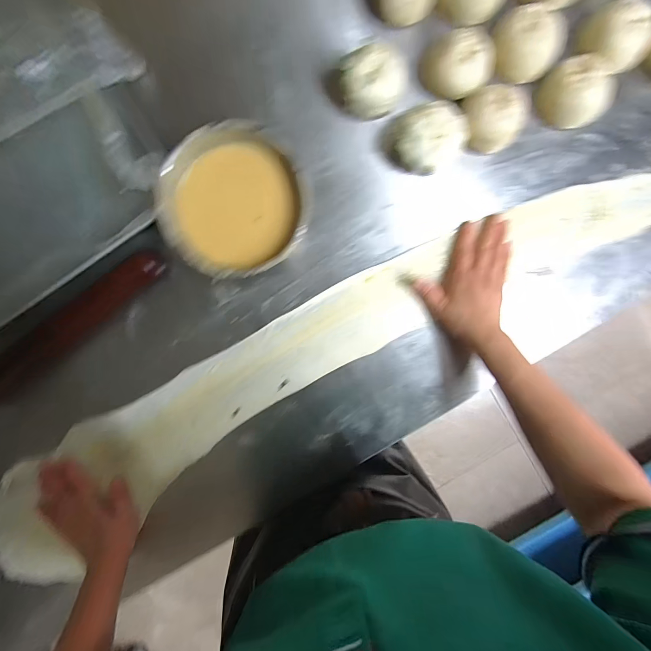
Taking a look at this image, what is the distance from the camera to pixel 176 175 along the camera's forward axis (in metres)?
0.369

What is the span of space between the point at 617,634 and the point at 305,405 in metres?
0.344

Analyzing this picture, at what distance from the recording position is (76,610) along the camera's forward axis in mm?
392

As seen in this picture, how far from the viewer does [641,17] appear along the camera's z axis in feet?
1.306

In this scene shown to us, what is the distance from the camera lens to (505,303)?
57.6 centimetres

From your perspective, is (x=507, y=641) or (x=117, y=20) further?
(x=117, y=20)

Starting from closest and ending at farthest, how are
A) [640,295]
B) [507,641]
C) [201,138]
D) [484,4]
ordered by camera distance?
[507,641], [201,138], [484,4], [640,295]

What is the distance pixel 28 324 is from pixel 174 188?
0.879 feet

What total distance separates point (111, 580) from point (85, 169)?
0.535 meters

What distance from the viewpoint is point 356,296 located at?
17.76 inches

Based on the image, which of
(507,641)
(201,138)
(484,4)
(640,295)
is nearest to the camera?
(507,641)

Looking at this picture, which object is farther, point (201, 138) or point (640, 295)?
point (640, 295)

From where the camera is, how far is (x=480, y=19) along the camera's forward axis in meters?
0.423

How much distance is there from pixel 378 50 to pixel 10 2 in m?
0.434

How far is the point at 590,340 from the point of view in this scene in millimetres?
1263

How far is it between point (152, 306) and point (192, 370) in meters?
0.105

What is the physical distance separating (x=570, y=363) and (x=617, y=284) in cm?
103.4

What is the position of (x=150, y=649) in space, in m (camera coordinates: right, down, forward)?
(-0.788, 1.464, 1.460)

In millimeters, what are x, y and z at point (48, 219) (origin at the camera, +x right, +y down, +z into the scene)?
(-357, -138, 418)

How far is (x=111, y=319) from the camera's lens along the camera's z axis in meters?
0.443

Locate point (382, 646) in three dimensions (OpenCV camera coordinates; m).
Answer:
(0.032, 0.179, 0.180)

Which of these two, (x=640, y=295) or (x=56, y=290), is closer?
(x=56, y=290)

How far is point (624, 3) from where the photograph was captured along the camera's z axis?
0.398m
